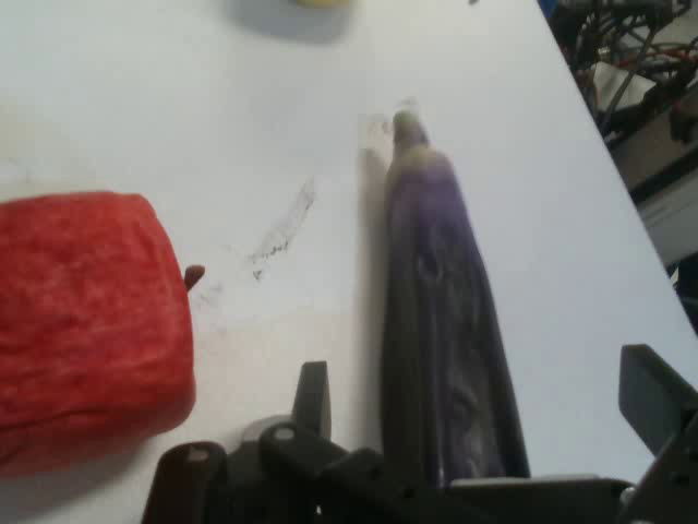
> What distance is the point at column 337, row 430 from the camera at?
Approx. 0.225 meters
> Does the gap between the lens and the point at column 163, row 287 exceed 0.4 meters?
No
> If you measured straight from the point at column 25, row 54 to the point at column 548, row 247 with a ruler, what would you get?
Approx. 0.224 meters
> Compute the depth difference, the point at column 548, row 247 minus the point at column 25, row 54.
Approx. 0.070 meters
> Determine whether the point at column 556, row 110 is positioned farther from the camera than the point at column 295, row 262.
Yes
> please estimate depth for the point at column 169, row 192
Approx. 0.234 meters
